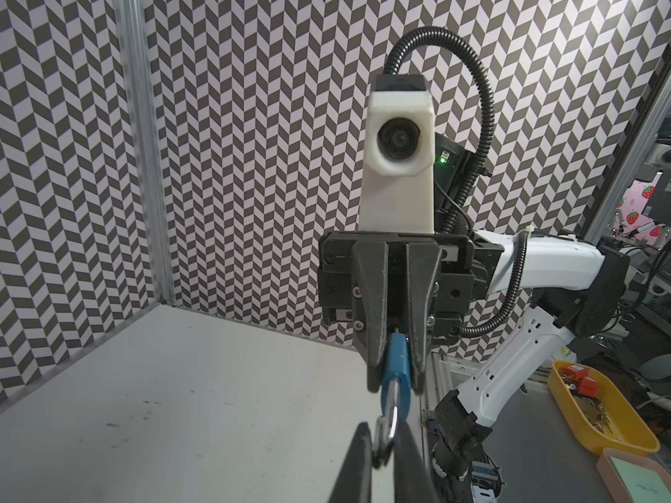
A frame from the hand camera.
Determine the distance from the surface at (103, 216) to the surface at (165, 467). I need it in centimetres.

Approx. 47.4 centimetres.

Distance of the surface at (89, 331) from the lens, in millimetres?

Approx. 669 millimetres.

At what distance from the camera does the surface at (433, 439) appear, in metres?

Approx. 0.521 metres.

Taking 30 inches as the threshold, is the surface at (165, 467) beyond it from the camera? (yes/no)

No.

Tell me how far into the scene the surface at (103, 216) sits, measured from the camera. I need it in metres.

Approx. 0.662 metres.

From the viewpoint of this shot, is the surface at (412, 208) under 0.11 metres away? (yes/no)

No.

